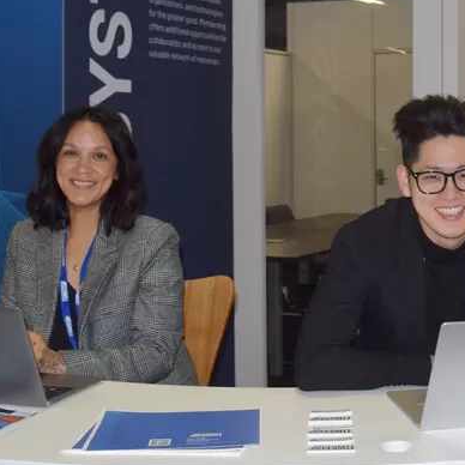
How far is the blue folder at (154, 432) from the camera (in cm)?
189.0
